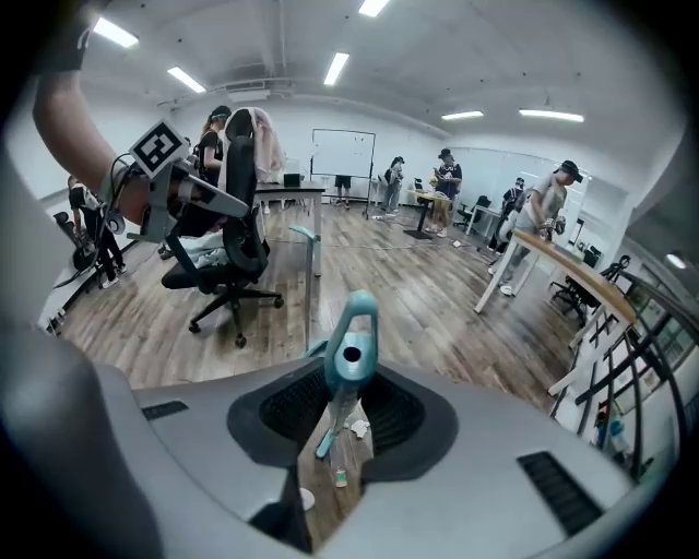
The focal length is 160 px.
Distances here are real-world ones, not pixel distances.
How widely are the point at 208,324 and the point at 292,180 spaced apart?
1238 mm

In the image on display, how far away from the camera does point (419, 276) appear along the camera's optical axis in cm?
163.9

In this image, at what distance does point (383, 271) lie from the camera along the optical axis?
65.82 inches

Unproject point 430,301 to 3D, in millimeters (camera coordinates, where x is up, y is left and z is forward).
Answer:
(-205, -718, 1323)

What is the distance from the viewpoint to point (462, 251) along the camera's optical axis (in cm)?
239.7

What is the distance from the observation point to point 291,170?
4.541ft

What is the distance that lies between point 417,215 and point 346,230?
2854mm

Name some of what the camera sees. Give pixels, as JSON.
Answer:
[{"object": "broom handle", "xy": [350, 333]}]

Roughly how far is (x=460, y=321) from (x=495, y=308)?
1.869 feet

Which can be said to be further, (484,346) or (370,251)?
(370,251)

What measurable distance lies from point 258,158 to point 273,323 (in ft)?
3.080

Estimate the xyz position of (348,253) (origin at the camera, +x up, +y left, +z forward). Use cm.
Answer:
(28.6, -2.2, 193.9)

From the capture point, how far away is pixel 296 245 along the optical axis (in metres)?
2.059

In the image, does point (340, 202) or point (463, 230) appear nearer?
point (463, 230)

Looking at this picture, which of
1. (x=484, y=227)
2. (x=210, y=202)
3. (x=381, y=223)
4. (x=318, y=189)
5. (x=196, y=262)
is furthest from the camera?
(x=484, y=227)

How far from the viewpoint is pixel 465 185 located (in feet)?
13.020

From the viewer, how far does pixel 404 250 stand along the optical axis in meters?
2.165

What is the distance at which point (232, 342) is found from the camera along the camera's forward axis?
0.862 meters
